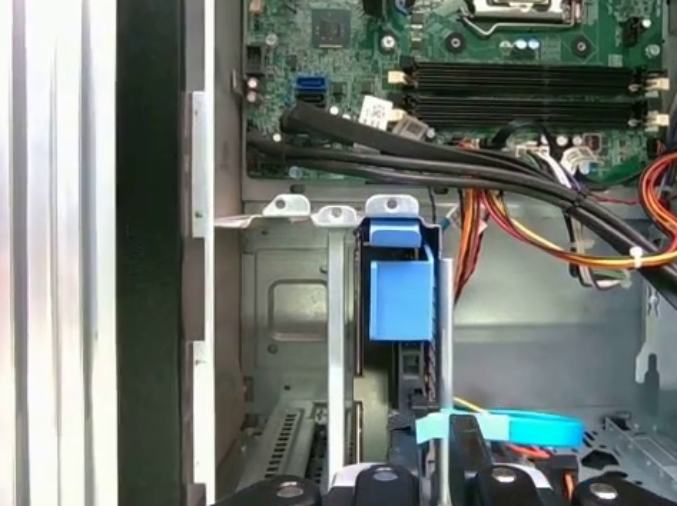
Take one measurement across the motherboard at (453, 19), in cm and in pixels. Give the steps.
Physical size ≈ 24.6 cm
Edge pixels: (245, 16), (661, 22)
Size in pixels = √((661 - 245)² + (22 - 16)²) = 416 px
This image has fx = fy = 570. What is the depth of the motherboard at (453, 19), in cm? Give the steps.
Depth = focal length · physical size / size in pixels = 570 · 24.6 / 416 = 33.7 cm
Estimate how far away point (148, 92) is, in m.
0.16
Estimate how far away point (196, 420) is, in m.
0.17
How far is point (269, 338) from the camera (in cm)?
33.7
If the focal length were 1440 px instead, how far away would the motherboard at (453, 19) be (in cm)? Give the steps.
Depth = focal length · physical size / size in pixels = 1440 · 24.6 / 416 = 85.2 cm
